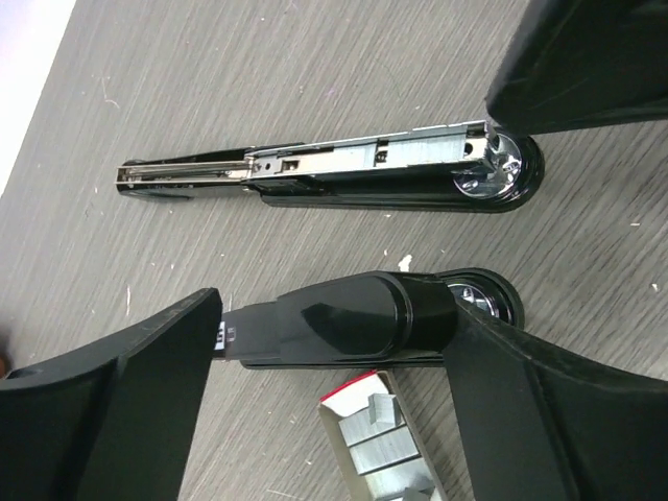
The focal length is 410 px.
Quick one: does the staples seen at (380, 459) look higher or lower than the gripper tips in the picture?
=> Lower.
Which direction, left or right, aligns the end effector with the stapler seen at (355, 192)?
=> Right.
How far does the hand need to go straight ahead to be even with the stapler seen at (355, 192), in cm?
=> 7.0 centimetres.
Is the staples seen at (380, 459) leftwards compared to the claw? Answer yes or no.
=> No.
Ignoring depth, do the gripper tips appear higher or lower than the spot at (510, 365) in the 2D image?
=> Higher.
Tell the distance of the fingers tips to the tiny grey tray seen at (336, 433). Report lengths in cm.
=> 9.4 centimetres.
